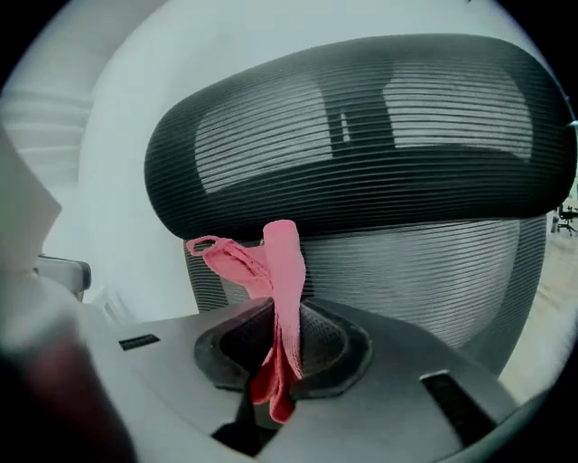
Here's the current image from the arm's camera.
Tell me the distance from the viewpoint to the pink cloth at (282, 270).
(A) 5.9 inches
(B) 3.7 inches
(B) 3.7 inches
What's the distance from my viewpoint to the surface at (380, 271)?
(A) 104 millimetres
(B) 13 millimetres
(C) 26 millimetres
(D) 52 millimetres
(A) 104 millimetres
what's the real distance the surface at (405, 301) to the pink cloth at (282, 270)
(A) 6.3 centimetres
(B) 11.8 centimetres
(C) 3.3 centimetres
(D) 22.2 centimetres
(B) 11.8 centimetres
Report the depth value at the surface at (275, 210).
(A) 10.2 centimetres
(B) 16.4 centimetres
(A) 10.2 centimetres
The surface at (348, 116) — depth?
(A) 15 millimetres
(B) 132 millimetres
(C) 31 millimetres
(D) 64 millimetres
(D) 64 millimetres
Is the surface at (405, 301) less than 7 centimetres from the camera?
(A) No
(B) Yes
(A) No
